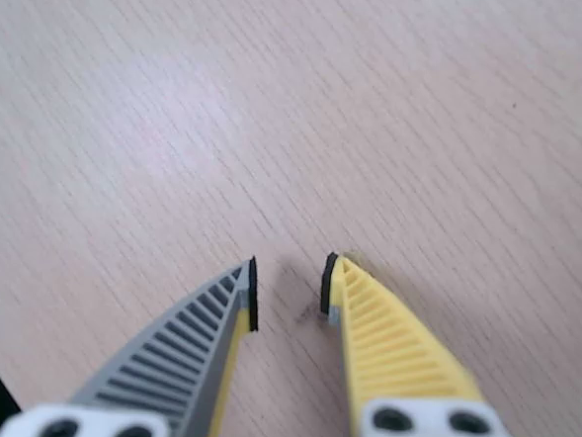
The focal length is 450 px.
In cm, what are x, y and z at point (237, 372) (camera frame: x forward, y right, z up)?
(13.7, -1.6, -4.6)

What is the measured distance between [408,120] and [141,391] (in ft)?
0.30

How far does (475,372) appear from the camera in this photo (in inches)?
4.93

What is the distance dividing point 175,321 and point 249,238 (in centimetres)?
4.1

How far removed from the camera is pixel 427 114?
12.0 cm

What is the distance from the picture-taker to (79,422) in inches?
2.78

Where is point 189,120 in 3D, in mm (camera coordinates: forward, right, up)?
(131, -30, 29)

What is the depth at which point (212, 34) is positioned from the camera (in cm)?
12.7

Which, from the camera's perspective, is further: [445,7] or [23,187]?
[23,187]

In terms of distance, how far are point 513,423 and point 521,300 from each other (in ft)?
0.11

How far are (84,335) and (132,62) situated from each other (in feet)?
0.28

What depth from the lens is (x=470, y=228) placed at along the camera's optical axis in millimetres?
122

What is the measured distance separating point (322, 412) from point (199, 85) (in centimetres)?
10.2

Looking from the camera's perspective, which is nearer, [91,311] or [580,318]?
[580,318]

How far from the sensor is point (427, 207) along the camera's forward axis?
0.403 ft

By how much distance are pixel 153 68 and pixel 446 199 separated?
91 millimetres

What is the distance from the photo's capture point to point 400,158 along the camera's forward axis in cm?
12.3

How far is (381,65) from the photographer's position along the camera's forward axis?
0.12 metres

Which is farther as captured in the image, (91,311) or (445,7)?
(91,311)

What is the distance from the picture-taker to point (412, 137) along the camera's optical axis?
122 mm

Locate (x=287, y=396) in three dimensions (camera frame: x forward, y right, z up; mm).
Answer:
(135, -1, -53)
